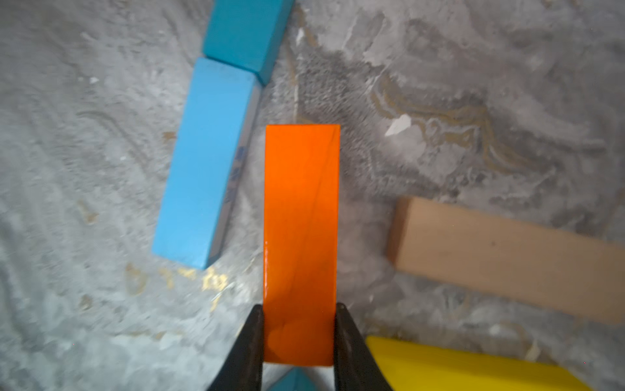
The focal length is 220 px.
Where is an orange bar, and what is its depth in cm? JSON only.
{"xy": [300, 147], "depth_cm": 8.0}
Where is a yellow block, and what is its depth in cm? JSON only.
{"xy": [415, 367], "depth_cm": 9.2}
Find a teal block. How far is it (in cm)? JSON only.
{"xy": [248, 23], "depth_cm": 9.2}
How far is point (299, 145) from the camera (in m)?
0.08
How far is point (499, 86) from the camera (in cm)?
9.9
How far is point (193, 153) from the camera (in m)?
0.10
